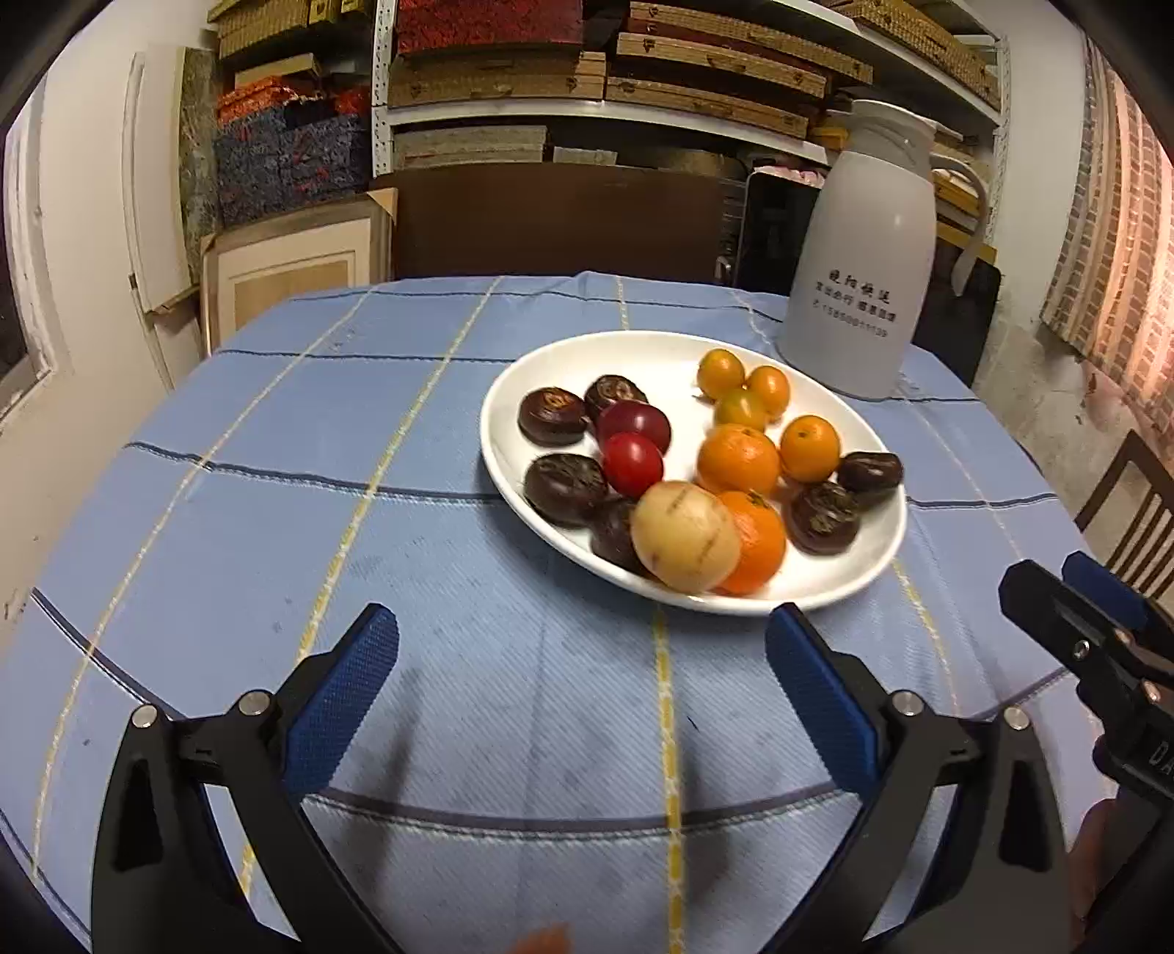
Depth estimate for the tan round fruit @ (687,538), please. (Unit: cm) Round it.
Approximately 15 cm
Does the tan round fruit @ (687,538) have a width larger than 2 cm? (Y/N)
Y
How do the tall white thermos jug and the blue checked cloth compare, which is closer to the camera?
The blue checked cloth
